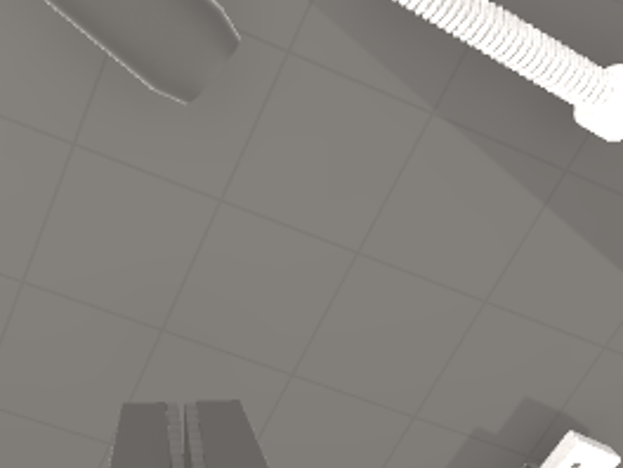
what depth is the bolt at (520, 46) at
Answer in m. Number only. 0.146
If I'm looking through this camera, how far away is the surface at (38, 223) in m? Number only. 0.147
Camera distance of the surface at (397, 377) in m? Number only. 0.177
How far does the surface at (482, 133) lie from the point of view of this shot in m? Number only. 0.161
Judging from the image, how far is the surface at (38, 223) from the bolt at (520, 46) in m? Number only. 0.094
